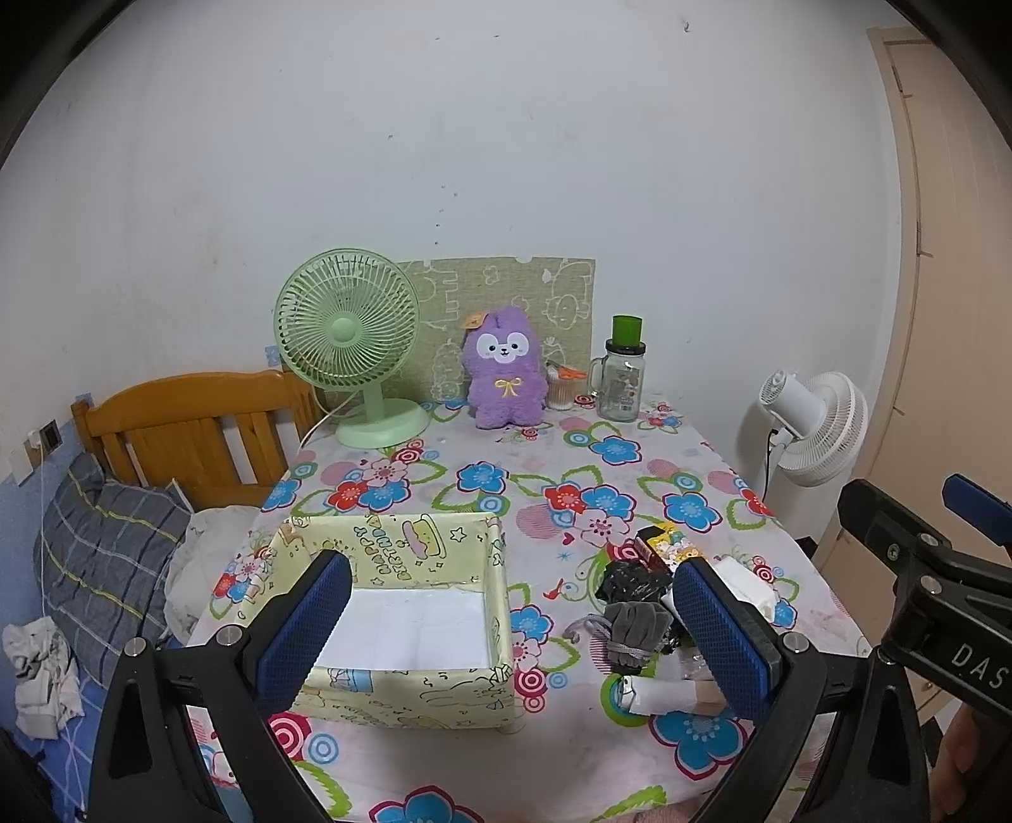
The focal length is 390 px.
Knock the green fan located at 346,313 into the white fan located at 823,413: which way does the white fan located at 823,413 go on camera, right or left?
=> Right.
If the purple plush toy located at 500,358 slides right in the image, does the sideways gap between it and the green fan located at 346,313 get smaller?
=> No.
If this photo were rotated a quarter turn anticlockwise, which part would the white fan located at 823,413 end up in, top or bottom?
=> Top.
